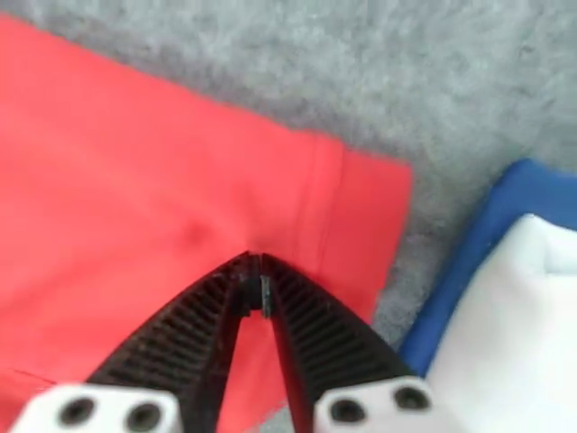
Question: Estimate the distance from the camera to the blue shirt near (460, 271). Report lengths in mm. Tell me briefly.
Answer: 119 mm or so.

Question: Please give distance of the surface at (247, 167) from the blue shirt near (460, 271). Report lengths in mm. Answer in a sentence.
Answer: My estimate is 68 mm.

Question: What's the range from the camera to the surface at (156, 193) (mm)? Tell me briefly.
Answer: Roughly 114 mm.

